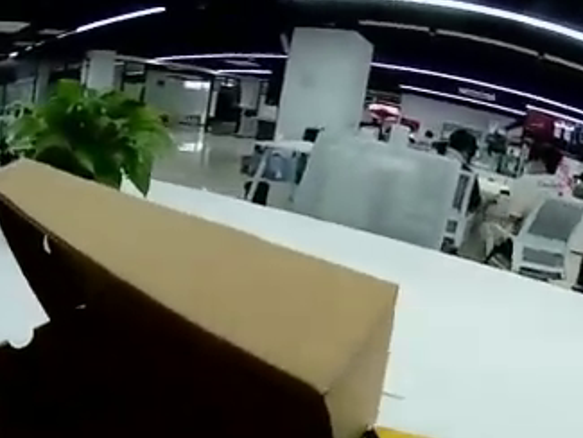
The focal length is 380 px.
Prompt: How far off is the brown cardboard shoe box at column 183, row 306 from whoever took this picture (cm)? Reply in plain English.
Response: The z-distance from the camera to the brown cardboard shoe box at column 183, row 306 is 9.1 cm.

Prompt: How far is the lid at column 302, row 338 from where the picture was taken (cm)? Reply in plain English.
Response: Looking through the camera, the lid at column 302, row 338 is about 8.1 cm away.

Prompt: What's the camera depth reading for the potted plant at column 90, row 130 (cm)? Reply in plain English.
Response: Measured from the camera, the potted plant at column 90, row 130 is 65.2 cm away.

Prompt: Is the surface at column 321, row 162 nearer the camera than the white table at column 542, row 395, or is it the reverse? Reply in plain English.
Response: Of the surface at column 321, row 162 and the white table at column 542, row 395, the one in front from the camera's view is the white table at column 542, row 395.

Prompt: At what distance from the camera does the surface at column 447, row 372 appear (cm)? Reply in plain English.
Response: The estimated depth of the surface at column 447, row 372 from the camera is 43.2 cm.

